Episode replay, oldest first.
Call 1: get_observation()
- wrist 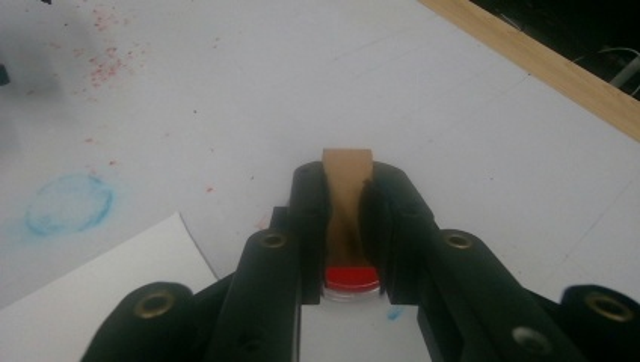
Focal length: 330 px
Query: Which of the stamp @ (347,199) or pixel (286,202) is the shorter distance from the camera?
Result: the stamp @ (347,199)
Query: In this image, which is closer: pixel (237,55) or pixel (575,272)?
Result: pixel (575,272)
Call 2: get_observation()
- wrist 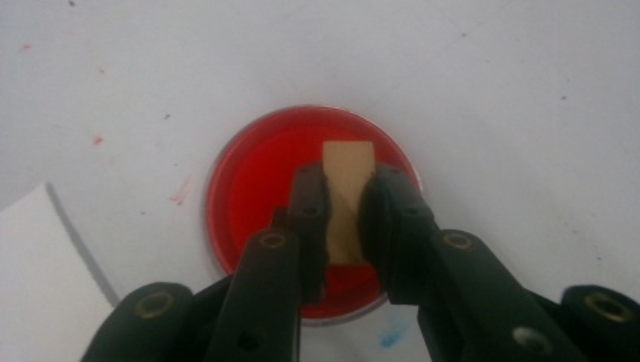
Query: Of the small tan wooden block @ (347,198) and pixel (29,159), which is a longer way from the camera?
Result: pixel (29,159)
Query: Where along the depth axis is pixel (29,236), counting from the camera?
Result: 4.8 in
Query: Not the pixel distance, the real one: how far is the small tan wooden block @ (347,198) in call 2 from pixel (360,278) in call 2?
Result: 0.9 in
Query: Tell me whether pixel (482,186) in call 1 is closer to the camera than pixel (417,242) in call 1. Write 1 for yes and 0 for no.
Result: 0
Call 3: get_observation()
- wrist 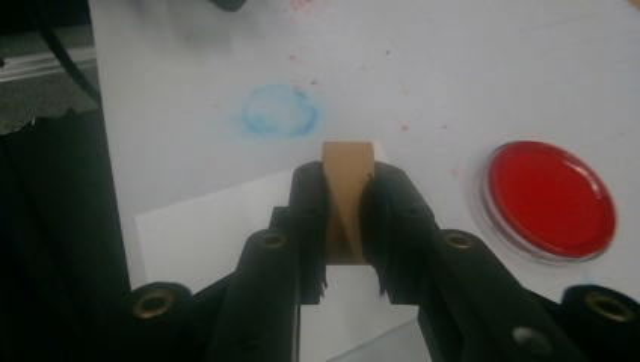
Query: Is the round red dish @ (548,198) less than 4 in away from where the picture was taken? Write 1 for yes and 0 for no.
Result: 0
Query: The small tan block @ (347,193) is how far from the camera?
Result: 3.9 in
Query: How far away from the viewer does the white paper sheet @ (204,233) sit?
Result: 6.9 in
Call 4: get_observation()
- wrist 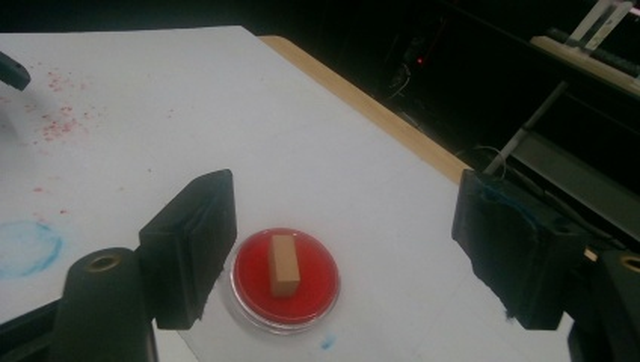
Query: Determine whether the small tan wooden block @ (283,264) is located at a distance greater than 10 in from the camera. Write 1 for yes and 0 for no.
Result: 0
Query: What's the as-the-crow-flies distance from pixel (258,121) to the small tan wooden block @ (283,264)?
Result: 8.5 in
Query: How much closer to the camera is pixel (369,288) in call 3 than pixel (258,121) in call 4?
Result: 8.4 in
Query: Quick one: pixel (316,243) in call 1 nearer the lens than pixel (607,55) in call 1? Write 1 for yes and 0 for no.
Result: 1
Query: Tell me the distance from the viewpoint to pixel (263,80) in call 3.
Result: 9.1 in
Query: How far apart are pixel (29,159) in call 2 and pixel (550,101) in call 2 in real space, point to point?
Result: 8.8 in
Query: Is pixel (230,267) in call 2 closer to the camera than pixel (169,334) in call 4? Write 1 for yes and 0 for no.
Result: 1
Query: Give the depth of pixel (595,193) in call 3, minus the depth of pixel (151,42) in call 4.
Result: -9.5 in
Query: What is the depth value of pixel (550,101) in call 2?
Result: 5.8 in
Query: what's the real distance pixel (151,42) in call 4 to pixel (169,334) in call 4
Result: 15.5 in
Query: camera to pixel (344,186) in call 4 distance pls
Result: 13.5 in
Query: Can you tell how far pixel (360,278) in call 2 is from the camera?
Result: 3.7 in
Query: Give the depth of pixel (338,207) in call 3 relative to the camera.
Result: 3.9 in
